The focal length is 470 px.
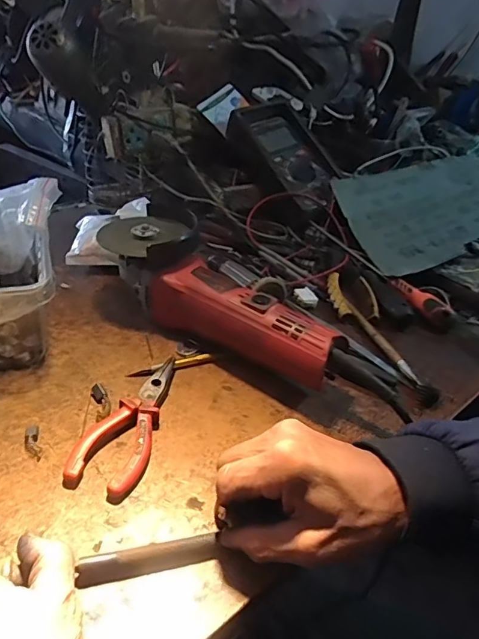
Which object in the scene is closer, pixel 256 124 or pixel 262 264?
pixel 262 264

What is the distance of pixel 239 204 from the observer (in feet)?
2.387

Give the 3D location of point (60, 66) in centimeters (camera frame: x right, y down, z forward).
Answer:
(-20.8, -29.2, 54.9)

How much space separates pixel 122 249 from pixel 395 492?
12.70 inches

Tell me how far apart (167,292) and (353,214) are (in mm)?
335

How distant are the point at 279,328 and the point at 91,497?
0.203 meters

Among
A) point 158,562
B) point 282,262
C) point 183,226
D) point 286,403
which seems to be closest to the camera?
point 158,562

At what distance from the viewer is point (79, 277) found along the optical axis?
557mm

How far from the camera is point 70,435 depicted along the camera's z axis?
367 mm

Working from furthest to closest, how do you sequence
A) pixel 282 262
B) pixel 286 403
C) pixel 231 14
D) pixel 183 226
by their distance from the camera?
pixel 231 14 > pixel 282 262 > pixel 183 226 > pixel 286 403

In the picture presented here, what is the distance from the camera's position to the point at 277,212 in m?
0.684

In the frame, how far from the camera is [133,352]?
46.0cm

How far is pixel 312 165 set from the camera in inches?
28.51

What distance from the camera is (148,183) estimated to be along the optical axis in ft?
2.424

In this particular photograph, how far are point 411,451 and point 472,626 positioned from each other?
1.016 ft

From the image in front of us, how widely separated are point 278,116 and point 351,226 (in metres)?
0.218

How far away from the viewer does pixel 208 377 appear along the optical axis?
0.443 m

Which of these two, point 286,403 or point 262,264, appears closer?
point 286,403

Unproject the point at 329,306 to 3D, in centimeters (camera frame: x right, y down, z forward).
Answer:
(10.3, -1.4, 55.1)

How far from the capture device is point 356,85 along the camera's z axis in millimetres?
922

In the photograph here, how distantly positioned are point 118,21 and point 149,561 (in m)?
0.635

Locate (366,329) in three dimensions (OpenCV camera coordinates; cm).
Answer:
(14.0, 1.2, 52.7)

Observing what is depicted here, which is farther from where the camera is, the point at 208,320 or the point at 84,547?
the point at 208,320
